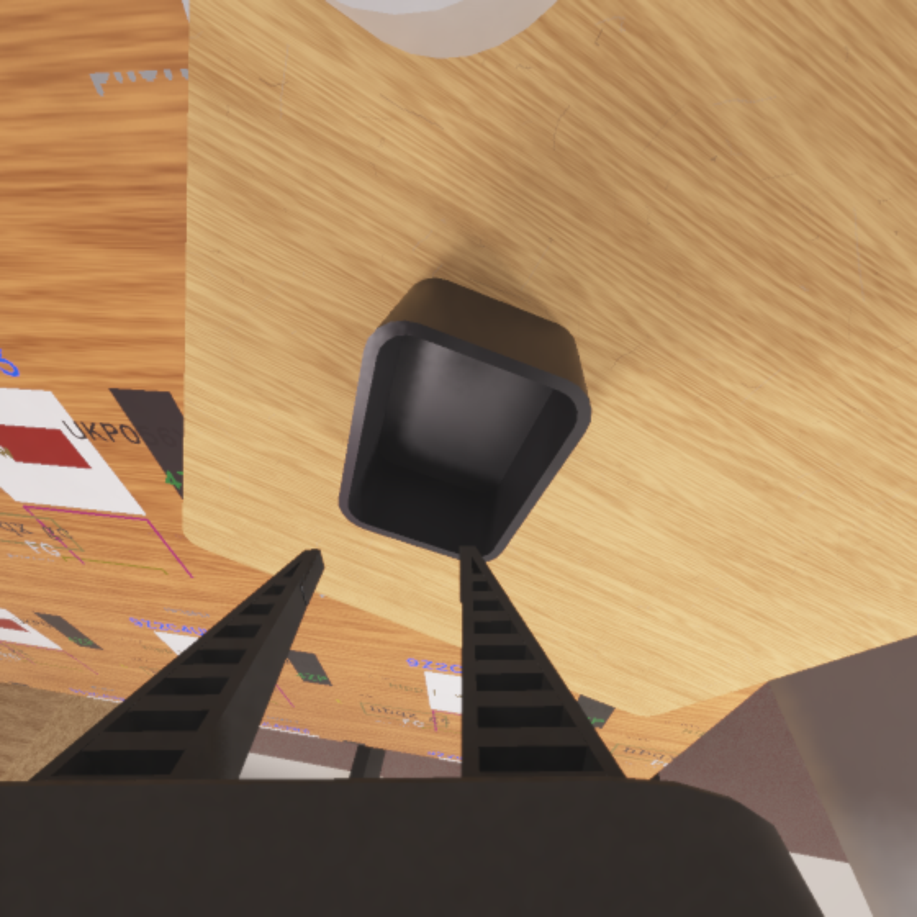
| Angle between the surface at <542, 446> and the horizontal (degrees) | 90 |
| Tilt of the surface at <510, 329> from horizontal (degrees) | 90 |
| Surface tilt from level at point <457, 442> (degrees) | 0 |
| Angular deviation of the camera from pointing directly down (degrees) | 40 |
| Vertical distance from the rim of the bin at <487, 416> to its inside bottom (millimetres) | 44 |
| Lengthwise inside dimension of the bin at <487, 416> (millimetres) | 94 |
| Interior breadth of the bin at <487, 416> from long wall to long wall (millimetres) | 68 |
